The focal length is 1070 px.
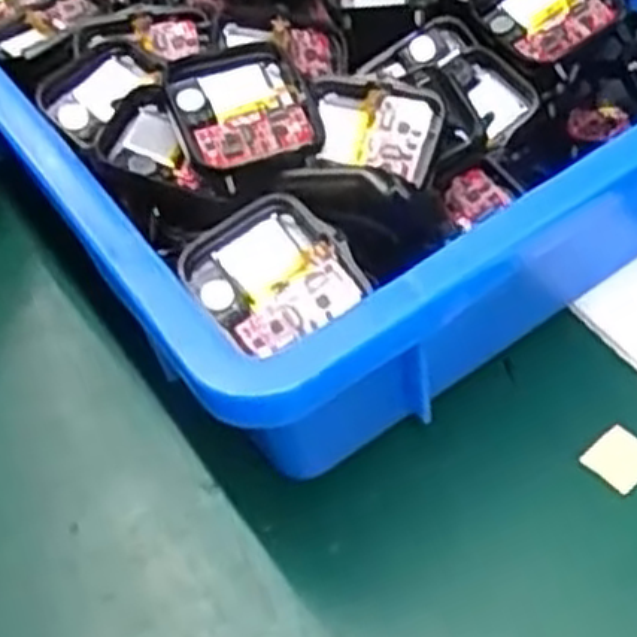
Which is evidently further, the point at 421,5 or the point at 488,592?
the point at 421,5

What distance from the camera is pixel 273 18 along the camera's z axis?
334mm

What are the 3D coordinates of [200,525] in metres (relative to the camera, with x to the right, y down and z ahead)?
(-0.030, 0.053, 0.285)

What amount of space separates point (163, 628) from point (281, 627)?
0.029m

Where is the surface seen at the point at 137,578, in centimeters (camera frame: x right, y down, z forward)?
(-4.5, 6.5, 28.0)

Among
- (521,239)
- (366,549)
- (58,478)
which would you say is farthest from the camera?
(58,478)

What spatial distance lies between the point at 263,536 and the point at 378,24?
0.160m

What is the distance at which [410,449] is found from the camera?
0.951 feet

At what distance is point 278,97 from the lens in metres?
0.297

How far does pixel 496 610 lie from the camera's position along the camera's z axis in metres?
0.261

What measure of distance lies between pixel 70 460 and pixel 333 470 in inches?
2.98

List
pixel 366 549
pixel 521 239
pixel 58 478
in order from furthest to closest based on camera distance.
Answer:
pixel 58 478
pixel 366 549
pixel 521 239

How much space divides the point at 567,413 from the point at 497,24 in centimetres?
12.4

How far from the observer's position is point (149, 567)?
281 millimetres

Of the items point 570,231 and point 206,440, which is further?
point 206,440

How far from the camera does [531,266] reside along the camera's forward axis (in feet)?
0.858

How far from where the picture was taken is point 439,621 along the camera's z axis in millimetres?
262

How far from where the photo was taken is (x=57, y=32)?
0.360 meters

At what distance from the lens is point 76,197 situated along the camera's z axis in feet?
0.905

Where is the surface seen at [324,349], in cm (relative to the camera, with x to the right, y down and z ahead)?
(0.2, 0.7, 23.5)

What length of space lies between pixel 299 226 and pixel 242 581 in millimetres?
90

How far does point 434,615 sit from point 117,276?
11.2cm
